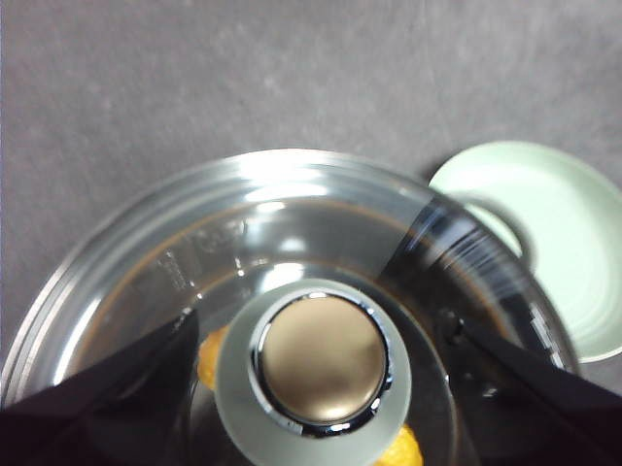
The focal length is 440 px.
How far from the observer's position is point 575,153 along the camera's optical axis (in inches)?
17.94

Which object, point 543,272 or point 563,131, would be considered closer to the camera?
point 543,272

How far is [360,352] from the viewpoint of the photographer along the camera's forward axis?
143 millimetres

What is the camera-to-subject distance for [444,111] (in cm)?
46.4

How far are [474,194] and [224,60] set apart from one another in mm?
289

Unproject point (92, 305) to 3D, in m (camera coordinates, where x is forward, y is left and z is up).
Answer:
(0.202, 0.103, -0.033)

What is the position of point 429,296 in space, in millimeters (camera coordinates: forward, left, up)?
(252, -63, -36)

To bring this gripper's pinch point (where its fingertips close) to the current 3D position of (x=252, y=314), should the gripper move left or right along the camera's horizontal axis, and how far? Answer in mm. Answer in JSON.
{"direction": "left", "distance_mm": 25}

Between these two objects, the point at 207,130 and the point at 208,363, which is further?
the point at 207,130

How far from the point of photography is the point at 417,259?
249 mm

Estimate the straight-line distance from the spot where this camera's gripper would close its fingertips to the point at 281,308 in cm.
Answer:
2.0

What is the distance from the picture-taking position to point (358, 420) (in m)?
0.134

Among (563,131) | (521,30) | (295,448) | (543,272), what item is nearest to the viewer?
(295,448)

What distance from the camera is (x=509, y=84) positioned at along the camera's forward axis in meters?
0.492

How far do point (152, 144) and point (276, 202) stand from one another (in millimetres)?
217

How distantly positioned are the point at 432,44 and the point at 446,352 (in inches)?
18.62

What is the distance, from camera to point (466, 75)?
1.613ft

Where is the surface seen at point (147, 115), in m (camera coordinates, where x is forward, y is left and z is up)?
(0.420, 0.162, 0.113)

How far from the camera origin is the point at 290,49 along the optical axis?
483 millimetres

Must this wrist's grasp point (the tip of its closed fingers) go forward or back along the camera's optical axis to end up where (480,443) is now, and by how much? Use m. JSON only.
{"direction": "back", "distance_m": 0.027}

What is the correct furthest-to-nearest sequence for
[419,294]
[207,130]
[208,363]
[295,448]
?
[207,130]
[419,294]
[208,363]
[295,448]

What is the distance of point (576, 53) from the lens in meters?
0.528

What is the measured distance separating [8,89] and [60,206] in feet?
0.487

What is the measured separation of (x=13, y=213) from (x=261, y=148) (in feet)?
0.699

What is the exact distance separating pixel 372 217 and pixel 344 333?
0.112m

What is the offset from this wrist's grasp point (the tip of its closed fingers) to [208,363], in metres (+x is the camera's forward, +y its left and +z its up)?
(0.078, 0.052, -0.035)

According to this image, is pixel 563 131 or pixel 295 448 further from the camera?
pixel 563 131
